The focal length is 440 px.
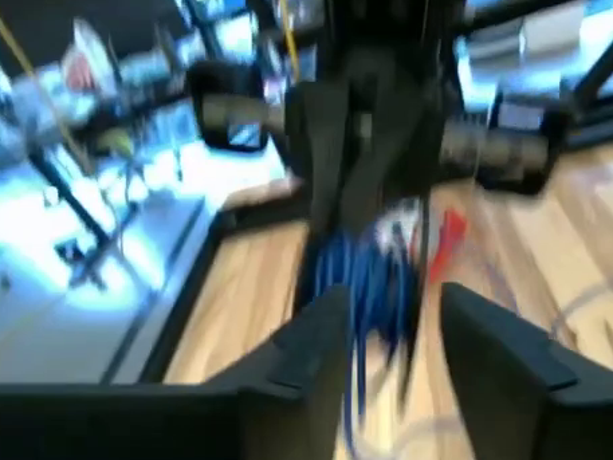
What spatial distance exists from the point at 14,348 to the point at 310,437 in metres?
2.78

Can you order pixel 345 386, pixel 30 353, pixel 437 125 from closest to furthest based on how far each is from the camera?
pixel 345 386, pixel 437 125, pixel 30 353

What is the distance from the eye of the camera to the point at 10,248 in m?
3.55

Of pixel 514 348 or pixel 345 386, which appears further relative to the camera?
pixel 345 386

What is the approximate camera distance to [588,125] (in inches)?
22.09

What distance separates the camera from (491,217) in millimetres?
521

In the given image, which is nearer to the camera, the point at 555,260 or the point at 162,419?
the point at 162,419

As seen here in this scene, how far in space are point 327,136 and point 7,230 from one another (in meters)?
4.38

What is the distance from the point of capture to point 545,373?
0.06 metres

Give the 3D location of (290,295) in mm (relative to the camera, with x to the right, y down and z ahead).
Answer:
(-19, 83, 554)

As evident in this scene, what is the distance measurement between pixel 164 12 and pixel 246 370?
3284 mm

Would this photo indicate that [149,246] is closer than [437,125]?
No

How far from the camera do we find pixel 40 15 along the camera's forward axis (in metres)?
2.88

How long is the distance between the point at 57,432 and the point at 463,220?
49.9cm

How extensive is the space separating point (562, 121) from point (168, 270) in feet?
7.80

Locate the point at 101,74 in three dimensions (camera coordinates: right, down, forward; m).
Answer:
(-1.291, -0.988, 2.873)

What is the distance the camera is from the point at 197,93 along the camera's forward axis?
0.23 m

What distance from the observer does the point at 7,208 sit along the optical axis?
3.93 m

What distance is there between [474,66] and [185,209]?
6.847 feet

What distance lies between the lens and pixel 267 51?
3.140 ft

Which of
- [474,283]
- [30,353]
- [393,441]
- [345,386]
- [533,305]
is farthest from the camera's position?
[30,353]

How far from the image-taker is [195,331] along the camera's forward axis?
57.0cm

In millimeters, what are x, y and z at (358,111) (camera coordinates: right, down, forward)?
(25, -56, 203)
